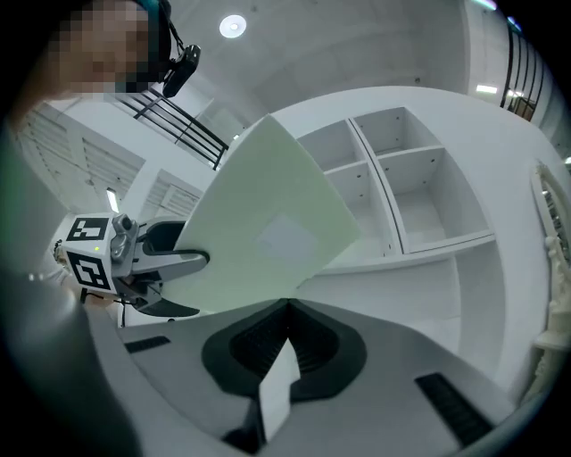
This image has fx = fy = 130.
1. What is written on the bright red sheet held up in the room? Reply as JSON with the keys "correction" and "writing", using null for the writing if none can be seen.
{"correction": "The sheet is pale green, not bright red.", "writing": null}
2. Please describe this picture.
A fisheye view of a white room with empty built-in shelves, where a gripper with black and white markers holds a pale green sheet and a person with a blurred face is at the upper left.
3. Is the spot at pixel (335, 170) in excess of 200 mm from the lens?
yes
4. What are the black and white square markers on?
The gripper on the left.
